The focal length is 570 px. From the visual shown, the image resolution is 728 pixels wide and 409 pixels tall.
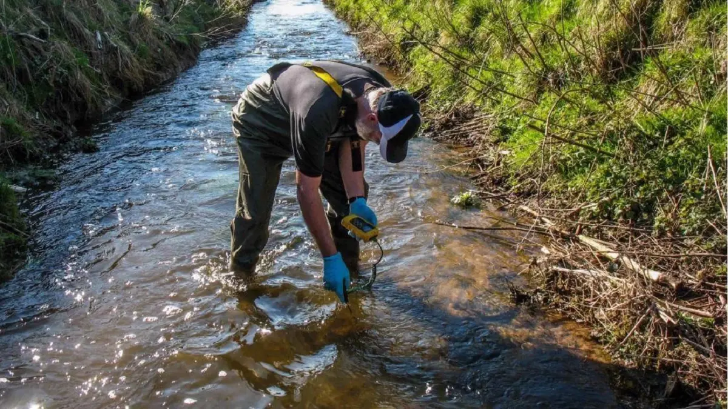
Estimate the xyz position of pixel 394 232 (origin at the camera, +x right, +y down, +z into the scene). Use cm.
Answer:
(27, 25, 507)

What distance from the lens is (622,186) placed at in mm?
4543

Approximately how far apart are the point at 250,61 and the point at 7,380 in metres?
9.46

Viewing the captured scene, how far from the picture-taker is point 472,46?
827 centimetres

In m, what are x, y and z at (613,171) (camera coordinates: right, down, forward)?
(2.03, -0.27, 4.66)

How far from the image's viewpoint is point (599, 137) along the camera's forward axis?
195 inches

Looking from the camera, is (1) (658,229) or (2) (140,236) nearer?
(1) (658,229)

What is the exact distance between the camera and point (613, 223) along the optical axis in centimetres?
441

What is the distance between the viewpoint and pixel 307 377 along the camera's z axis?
3342 millimetres

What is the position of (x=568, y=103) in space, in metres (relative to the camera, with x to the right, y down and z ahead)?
(2.04, -1.00, 5.71)

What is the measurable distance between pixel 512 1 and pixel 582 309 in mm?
5417

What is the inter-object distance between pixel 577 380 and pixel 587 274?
0.78 m

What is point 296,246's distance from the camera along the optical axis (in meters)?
4.89

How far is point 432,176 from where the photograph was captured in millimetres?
6195

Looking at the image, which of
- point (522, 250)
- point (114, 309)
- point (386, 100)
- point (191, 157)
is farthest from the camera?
point (191, 157)

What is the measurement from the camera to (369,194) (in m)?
5.85

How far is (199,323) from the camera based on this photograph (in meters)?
3.84

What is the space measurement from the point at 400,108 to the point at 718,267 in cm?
232

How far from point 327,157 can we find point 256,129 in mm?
524

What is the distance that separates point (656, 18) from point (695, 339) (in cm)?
386

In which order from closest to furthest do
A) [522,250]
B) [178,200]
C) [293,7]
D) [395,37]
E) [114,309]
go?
[114,309]
[522,250]
[178,200]
[395,37]
[293,7]

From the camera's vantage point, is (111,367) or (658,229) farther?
(658,229)

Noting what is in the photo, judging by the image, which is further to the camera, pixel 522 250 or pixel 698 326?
pixel 522 250
